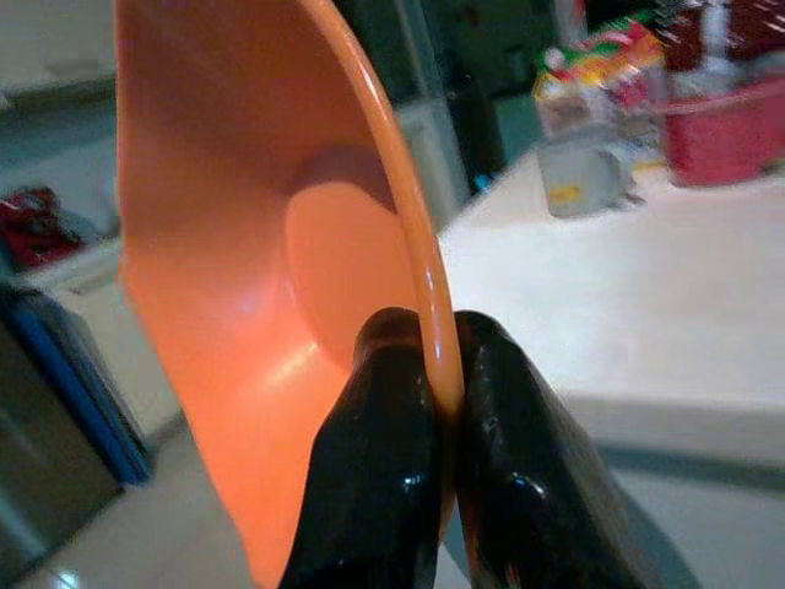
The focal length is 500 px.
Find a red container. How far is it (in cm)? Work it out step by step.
Position in the image: (720, 140)
Edge pixels: (720, 97), (740, 181)
Span in the image = sqrt((740 - 720)^2 + (181 - 97)^2) = 86 px
Actual span: about 7.7 cm
Depth = focal length * actual span / span in the image = 500 * 7.7 / 86 = 44.8 cm
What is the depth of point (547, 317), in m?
0.346
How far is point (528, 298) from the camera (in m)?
0.381
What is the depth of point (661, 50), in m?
0.520
